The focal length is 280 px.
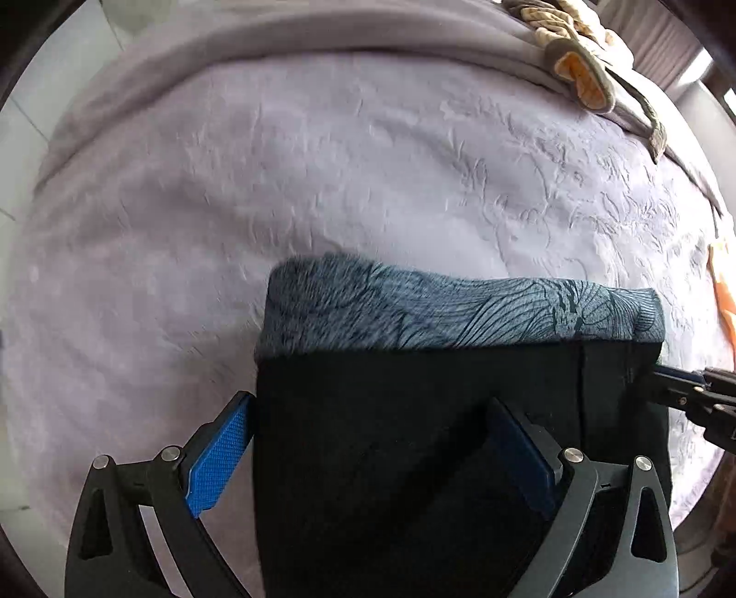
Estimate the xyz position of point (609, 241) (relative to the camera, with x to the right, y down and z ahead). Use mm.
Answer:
(221, -66, 186)

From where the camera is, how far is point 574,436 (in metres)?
0.10

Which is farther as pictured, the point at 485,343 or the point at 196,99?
the point at 196,99

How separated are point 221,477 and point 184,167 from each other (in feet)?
0.69

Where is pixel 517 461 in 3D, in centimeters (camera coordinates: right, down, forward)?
(5.1, 5.1, 7.8)

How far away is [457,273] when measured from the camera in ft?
0.54

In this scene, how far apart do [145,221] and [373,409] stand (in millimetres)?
212

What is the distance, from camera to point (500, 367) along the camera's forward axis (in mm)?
110

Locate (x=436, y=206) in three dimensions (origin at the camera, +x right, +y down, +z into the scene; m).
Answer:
(0.044, -0.070, 0.174)

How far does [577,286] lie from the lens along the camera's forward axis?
119 mm

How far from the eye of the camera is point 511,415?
89 mm

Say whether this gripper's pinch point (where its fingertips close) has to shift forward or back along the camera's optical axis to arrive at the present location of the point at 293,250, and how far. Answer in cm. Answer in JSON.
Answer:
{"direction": "forward", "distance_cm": 3.2}

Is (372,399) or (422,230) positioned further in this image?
(422,230)

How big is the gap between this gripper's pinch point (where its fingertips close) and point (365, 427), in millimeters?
31

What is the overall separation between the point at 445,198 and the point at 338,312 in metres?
0.12

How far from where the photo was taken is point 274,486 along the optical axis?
0.312ft

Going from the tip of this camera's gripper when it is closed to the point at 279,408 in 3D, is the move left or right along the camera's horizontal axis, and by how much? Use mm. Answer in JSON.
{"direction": "left", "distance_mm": 36}

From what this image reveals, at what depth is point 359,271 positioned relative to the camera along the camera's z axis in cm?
11.0

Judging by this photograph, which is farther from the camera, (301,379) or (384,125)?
(384,125)

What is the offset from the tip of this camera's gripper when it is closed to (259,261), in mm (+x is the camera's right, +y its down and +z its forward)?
(-66, -65, 28)

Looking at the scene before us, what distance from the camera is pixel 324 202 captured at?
0.17 metres

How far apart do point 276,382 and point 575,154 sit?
1.109ft

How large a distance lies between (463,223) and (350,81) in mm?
178

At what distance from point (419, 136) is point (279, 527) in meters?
0.26

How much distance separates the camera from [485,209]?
0.18 m
